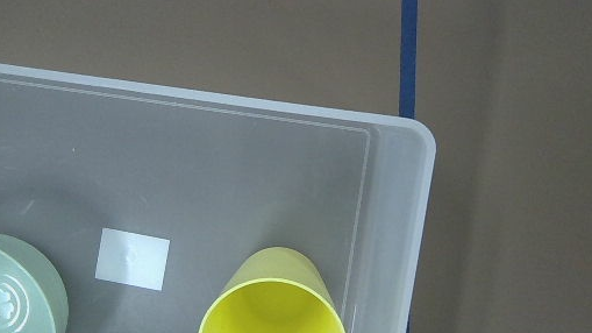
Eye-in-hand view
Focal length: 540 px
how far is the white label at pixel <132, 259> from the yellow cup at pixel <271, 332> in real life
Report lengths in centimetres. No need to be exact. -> 10 cm
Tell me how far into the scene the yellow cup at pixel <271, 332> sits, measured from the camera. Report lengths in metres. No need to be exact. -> 0.33 m
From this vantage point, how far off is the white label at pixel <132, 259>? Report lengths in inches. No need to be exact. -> 14 in
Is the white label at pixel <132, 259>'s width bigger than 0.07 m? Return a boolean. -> False
